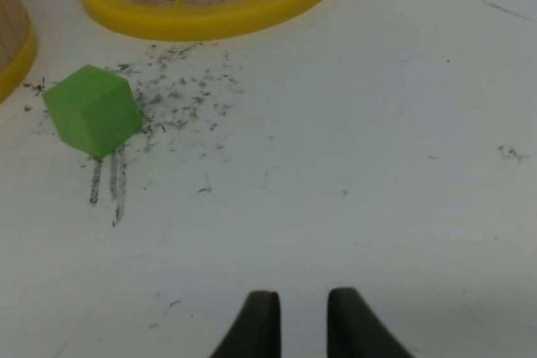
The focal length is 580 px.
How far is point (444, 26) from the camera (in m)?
0.394
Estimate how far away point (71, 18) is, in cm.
45.3
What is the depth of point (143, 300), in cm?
25.5
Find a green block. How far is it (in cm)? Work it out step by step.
Position in the image: (94, 111)
Opposite edges: (71, 74), (118, 146)
Span in the image = sqrt((118 - 71)^2 + (146 - 74)^2) = 86 px
Real span ≈ 4.7 cm
Distance from the camera = focal length * real span / span in the image = 580 * 4.7 / 86 = 31.7 cm
